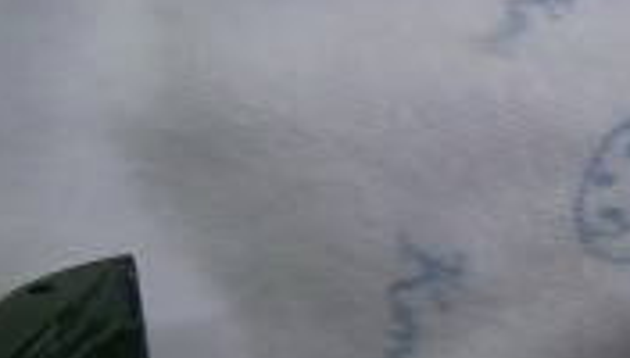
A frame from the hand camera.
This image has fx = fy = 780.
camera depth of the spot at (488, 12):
0.11 m
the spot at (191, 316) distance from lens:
0.11 m
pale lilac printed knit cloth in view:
Yes
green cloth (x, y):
Not visible
